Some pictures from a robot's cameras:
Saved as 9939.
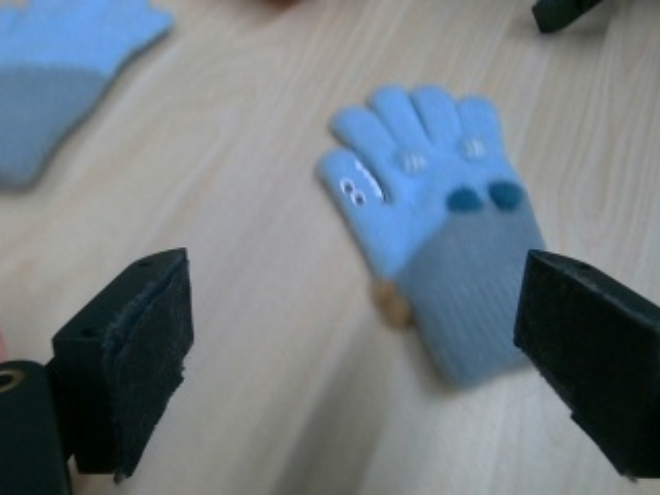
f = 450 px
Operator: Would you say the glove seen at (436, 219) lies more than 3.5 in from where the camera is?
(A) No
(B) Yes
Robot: (B)
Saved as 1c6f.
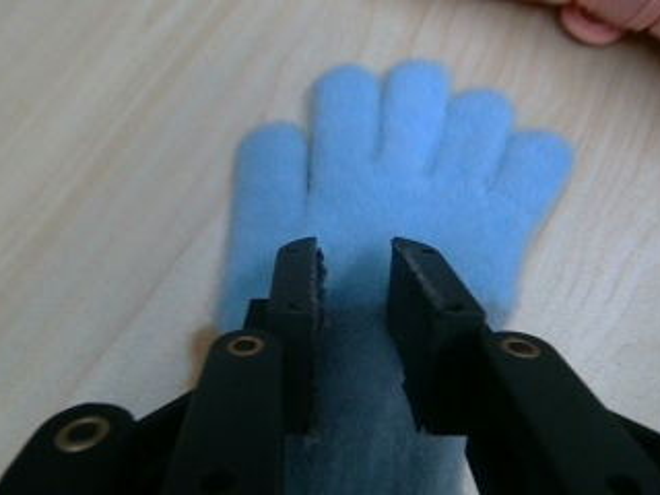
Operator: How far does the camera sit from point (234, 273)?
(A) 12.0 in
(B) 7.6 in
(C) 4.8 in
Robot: (C)
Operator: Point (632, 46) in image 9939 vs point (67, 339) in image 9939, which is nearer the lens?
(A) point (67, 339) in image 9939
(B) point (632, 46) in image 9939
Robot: (A)
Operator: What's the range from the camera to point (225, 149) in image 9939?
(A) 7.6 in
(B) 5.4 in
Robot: (A)
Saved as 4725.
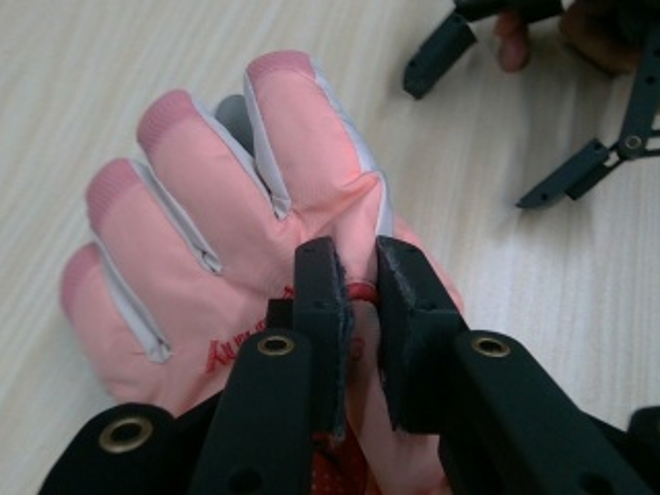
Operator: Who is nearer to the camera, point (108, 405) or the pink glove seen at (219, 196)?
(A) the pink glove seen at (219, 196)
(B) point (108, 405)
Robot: (A)
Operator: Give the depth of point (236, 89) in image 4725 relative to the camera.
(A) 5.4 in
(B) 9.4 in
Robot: (B)
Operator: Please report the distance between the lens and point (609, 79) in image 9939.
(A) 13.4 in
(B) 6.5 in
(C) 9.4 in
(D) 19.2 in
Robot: (C)
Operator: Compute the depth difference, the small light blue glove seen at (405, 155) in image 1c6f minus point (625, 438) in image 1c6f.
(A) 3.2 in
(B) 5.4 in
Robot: (A)
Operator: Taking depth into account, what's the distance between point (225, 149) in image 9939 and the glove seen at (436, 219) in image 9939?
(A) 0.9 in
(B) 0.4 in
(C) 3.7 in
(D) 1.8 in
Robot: (C)
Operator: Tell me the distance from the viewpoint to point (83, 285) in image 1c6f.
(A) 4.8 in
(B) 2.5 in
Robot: (A)
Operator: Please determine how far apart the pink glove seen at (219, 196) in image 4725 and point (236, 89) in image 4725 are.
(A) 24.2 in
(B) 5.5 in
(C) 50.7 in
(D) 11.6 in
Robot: (B)
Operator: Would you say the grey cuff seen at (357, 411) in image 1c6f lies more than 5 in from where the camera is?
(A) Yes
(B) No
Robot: (B)
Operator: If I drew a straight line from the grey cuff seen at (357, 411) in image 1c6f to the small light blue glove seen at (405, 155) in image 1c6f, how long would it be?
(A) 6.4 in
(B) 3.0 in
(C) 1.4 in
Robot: (B)
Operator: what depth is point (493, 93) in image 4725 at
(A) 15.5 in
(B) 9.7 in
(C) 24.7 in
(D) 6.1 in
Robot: (B)
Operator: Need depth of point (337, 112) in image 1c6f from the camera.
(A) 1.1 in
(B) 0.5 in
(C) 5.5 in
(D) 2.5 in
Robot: (C)
